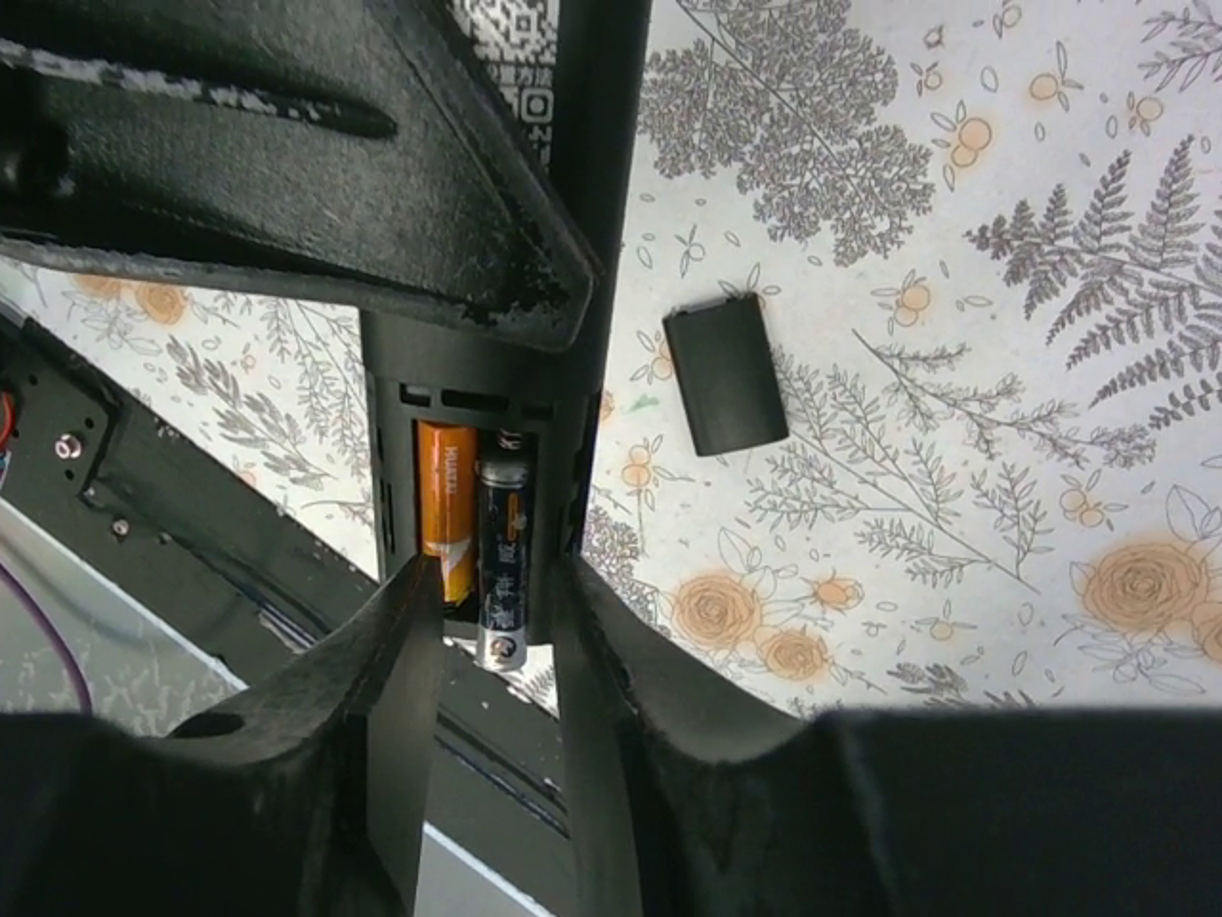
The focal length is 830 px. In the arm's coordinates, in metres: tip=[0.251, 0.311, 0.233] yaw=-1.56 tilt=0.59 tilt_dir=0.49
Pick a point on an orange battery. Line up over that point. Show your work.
Orange battery: at (443, 440)
Where the gripper would land: (502, 559)
Gap right in the image ~ -0.008 m
Gap up in the image ~ 0.025 m
Image right, in the arm's axes = (cos(yaw), sin(yaw)) = (cos(-1.56), sin(-1.56)) = (0.011, -1.000)
Image up, in the arm's axes = (-sin(yaw), cos(yaw)) = (1.000, 0.011)
Move = gap right * image right + gap up * image up = -0.008 * (0.011, -1.000) + 0.025 * (1.000, 0.011) = (0.025, 0.008) m
New position = tip + move = (0.251, 0.311) + (0.025, 0.008) = (0.276, 0.319) m
Length of the move = sqrt(0.025**2 + 0.008**2) = 0.026 m
Lined up before the move (within 0.02 m)? 0.026 >= 0.02, so no
